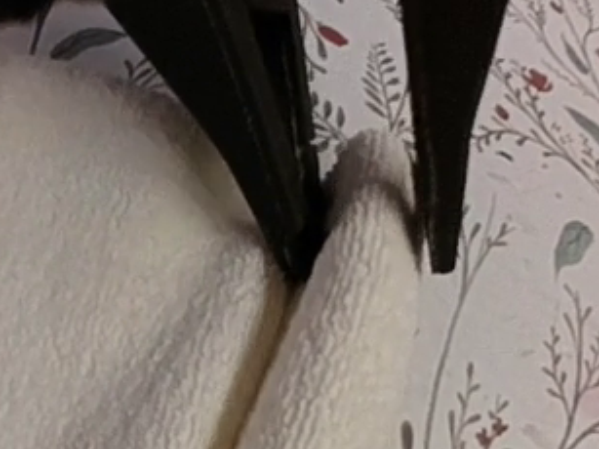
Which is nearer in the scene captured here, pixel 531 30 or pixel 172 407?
pixel 172 407

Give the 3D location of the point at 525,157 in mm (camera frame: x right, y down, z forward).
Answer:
(72, -22, 203)

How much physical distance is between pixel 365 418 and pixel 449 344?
55 millimetres

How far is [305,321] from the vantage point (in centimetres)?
11.5

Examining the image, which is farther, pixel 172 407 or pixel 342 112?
pixel 342 112

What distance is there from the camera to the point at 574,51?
0.255 metres

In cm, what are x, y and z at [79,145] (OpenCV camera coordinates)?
(-4.8, -1.8, 14.1)

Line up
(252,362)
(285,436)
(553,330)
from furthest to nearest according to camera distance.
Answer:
(553,330)
(252,362)
(285,436)

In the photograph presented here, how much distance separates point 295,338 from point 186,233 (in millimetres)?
37

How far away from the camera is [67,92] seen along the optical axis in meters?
0.147

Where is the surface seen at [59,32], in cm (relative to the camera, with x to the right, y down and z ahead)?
(-6.8, -5.7, 17.9)

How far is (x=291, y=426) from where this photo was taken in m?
0.099

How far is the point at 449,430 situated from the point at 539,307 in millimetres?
48

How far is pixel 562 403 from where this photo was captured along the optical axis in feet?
0.506

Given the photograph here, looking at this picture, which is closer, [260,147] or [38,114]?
[260,147]

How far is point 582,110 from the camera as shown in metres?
0.231

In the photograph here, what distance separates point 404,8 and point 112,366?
0.263 ft

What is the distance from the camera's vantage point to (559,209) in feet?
0.637

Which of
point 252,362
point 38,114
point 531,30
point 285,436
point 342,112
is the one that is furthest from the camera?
point 531,30

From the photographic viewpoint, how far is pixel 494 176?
0.194m

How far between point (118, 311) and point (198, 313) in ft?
0.051

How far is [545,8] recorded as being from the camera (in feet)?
0.882
